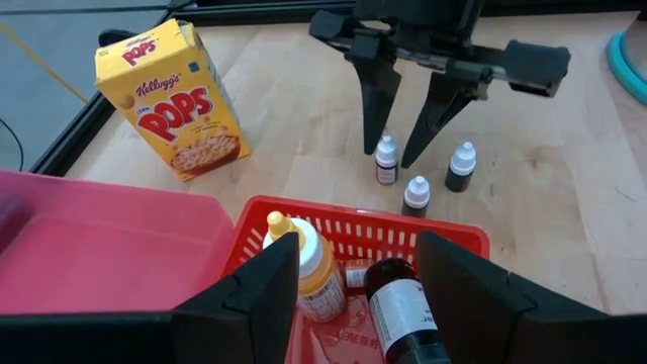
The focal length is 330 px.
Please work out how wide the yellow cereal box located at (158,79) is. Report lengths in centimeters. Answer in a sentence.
The estimated width of the yellow cereal box located at (158,79) is 7.5 centimeters.
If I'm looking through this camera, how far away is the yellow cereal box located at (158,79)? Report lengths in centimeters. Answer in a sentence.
Seen from the camera, the yellow cereal box located at (158,79) lies at a depth of 23.2 centimeters.
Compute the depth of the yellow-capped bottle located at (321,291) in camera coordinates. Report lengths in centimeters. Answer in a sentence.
In camera coordinates, the yellow-capped bottle located at (321,291) has a depth of 17.3 centimeters.
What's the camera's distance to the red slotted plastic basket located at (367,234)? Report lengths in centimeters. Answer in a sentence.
The red slotted plastic basket located at (367,234) appears at a camera distance of 21.5 centimeters.
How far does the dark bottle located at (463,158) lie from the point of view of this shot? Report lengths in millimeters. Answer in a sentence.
In this image, the depth of the dark bottle located at (463,158) is roughly 233 millimeters.
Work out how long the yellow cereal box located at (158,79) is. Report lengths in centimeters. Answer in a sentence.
Along its longest axis, the yellow cereal box located at (158,79) measures 12.7 centimeters.
